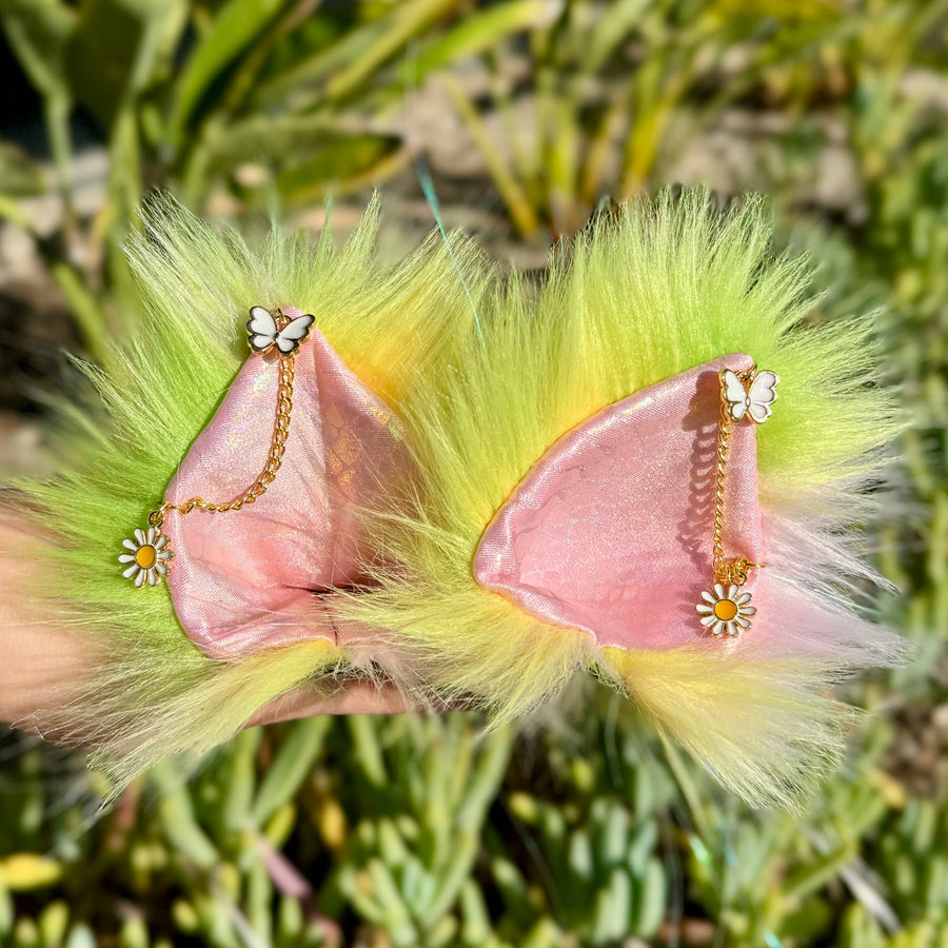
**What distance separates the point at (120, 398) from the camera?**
It's about 12.8 in away.

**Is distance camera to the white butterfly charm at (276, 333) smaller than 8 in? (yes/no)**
No.

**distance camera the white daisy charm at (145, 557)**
Its depth is about 12.3 in.

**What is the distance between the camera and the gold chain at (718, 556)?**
It's 12.2 in away.

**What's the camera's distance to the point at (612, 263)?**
The camera is 12.6 in from the point at (612, 263).

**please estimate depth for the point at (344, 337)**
It's roughly 12.7 in from the lens.

